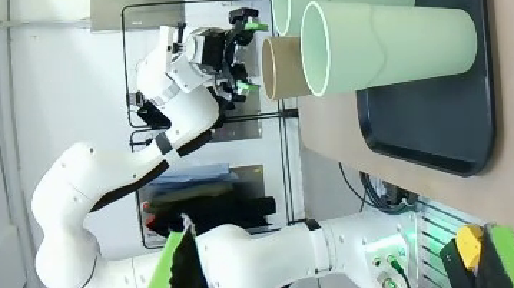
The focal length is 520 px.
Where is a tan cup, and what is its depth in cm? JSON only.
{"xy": [284, 73], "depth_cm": 66.7}
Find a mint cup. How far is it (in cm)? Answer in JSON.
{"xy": [360, 46], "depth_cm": 44.5}
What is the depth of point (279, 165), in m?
4.328
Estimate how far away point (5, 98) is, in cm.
357.7
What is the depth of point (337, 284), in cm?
404.1
